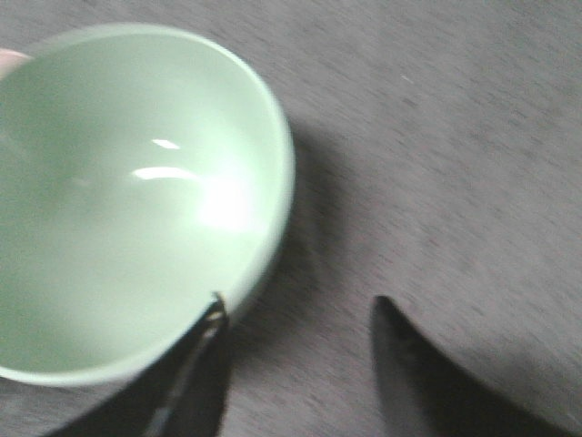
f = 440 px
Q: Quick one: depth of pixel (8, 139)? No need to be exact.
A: Its depth is about 270 mm.
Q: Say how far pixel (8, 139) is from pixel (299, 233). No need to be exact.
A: About 188 mm apart.
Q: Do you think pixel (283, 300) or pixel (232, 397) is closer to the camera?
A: Pixel (232, 397) is closest.
